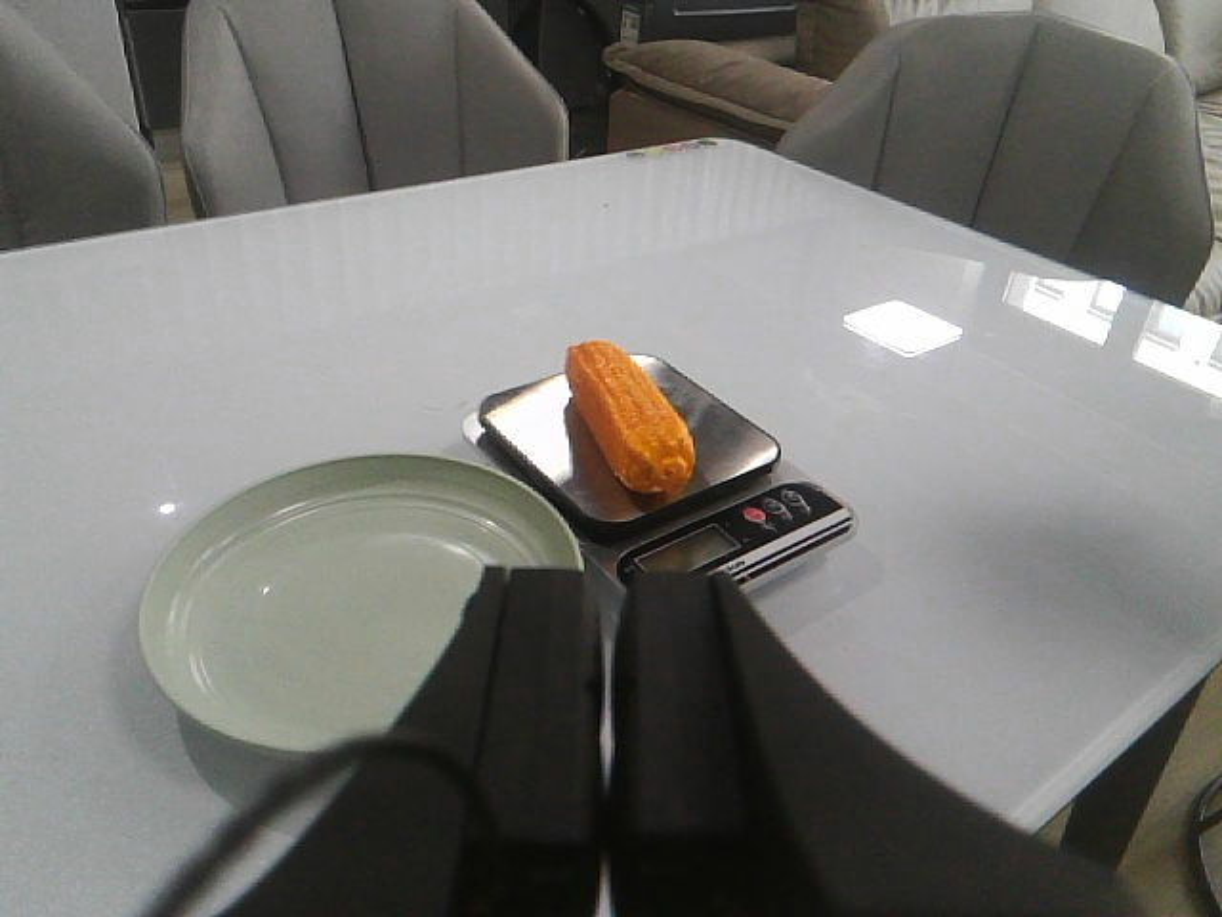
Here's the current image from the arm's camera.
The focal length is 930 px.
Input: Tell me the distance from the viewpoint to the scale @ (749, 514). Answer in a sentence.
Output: It's about 505 millimetres away.
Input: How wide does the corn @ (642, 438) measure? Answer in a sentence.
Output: I'd say 44 millimetres.
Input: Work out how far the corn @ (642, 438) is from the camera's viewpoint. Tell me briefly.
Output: 472 millimetres or so.
